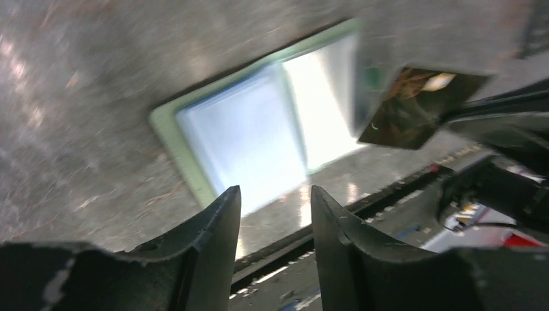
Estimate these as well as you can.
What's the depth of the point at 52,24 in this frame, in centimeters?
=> ~12.2 centimeters
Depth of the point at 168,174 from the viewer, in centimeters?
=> ~17.5 centimeters
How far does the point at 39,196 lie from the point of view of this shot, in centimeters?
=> ~14.2 centimeters
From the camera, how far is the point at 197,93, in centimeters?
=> ~16.5 centimeters
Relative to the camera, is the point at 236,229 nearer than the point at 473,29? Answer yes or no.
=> Yes
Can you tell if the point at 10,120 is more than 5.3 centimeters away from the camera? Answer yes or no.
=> Yes
